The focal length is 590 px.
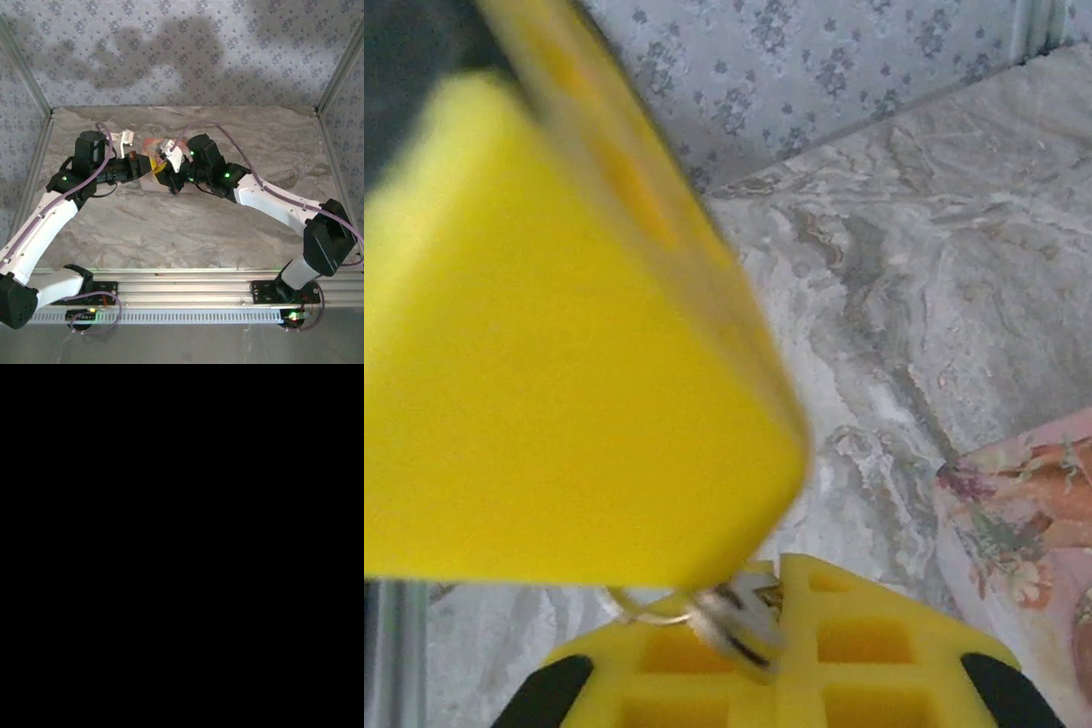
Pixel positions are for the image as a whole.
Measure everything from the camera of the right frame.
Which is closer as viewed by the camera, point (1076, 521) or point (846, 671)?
point (846, 671)

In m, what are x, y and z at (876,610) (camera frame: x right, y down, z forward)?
(0.018, 0.031, 0.072)

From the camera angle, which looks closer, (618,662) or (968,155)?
(618,662)

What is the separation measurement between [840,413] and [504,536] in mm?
351

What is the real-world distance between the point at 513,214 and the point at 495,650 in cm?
37.2

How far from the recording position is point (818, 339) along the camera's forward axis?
0.42 meters

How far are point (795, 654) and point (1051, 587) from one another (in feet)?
0.62

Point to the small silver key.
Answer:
(733, 619)

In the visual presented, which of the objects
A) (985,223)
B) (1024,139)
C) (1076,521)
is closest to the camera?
(1076,521)

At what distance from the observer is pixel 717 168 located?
63.8 centimetres

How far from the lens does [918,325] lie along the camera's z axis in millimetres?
409

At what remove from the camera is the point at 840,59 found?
0.60 metres

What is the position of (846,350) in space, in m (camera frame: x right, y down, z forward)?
(0.083, -0.009, 0.410)

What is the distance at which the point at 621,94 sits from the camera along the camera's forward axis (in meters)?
0.07

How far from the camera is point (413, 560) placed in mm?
40

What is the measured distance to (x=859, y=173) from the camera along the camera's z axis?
1.751 feet

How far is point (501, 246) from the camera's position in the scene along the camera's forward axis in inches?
1.33
